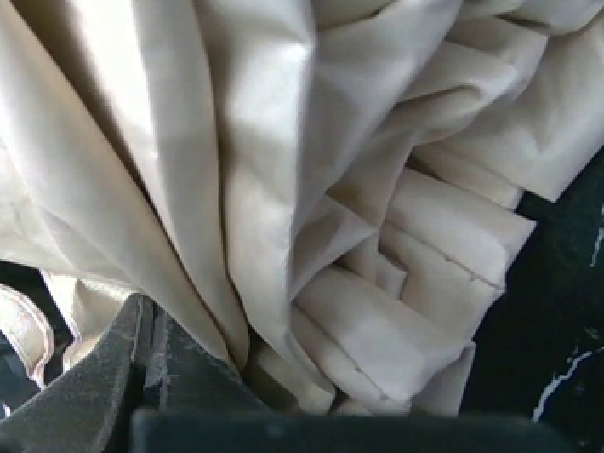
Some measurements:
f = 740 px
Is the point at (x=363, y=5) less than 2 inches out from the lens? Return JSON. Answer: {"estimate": false}
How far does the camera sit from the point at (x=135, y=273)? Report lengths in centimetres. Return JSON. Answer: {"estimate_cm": 10.1}
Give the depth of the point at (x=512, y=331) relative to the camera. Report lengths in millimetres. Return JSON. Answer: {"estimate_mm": 111}
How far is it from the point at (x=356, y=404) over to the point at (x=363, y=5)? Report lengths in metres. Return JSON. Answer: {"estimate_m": 0.060}
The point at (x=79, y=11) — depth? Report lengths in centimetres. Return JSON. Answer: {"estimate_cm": 8.6}
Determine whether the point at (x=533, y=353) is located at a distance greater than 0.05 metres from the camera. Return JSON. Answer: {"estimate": true}
